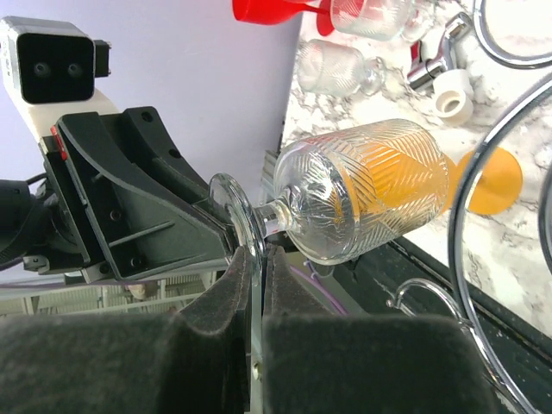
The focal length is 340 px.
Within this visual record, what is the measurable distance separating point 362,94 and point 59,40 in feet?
1.437

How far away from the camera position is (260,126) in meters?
0.800

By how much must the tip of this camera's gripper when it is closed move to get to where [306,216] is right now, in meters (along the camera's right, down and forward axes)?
(0.019, -0.016, 0.013)

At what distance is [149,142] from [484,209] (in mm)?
350

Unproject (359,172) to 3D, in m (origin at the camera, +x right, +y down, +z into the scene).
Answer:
(0.037, -0.017, 0.155)

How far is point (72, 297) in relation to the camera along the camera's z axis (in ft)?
7.658

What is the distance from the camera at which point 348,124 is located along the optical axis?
57.0 cm

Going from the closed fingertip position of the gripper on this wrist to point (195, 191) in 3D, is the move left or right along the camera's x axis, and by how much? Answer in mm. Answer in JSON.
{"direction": "left", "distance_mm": 41}

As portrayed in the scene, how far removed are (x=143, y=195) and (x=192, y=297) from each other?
260.2 cm

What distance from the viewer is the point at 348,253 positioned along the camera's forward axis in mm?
164

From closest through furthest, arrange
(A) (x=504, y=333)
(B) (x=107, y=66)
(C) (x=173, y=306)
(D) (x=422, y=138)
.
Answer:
(D) (x=422, y=138)
(B) (x=107, y=66)
(A) (x=504, y=333)
(C) (x=173, y=306)

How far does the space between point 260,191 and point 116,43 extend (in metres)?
0.452

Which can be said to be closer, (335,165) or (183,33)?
(335,165)

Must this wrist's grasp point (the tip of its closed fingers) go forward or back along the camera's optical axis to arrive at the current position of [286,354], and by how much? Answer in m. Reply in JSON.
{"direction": "back", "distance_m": 0.116}

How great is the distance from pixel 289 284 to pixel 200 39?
26.65 inches

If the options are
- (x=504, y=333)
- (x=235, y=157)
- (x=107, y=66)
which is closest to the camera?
(x=107, y=66)

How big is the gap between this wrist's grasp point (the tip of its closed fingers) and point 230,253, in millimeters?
23

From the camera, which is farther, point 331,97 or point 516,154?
point 331,97

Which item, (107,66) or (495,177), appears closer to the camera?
(107,66)

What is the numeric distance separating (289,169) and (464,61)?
0.330m

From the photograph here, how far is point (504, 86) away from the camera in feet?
1.138

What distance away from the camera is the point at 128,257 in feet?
0.650

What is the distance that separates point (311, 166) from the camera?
0.162 meters

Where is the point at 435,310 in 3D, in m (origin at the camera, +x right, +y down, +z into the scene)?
(0.203, 0.131, 0.436)

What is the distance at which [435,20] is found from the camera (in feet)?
1.348

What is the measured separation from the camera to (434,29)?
41.3 cm

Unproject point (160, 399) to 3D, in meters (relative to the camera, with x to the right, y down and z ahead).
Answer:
(-0.012, 0.020, 0.035)
